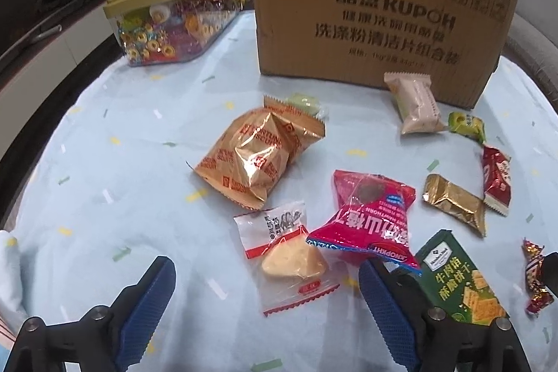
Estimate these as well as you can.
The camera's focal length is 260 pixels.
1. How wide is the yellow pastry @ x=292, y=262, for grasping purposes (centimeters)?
roughly 2.1cm
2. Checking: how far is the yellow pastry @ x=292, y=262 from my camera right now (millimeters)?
roughly 136mm
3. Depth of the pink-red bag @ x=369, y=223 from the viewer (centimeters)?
roughly 12.0cm
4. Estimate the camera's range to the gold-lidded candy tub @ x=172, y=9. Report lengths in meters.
roughly 0.225m
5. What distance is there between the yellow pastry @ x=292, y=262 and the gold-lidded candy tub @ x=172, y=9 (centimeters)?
roughly 27.5cm
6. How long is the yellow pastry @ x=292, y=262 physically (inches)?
roughly 1.2in
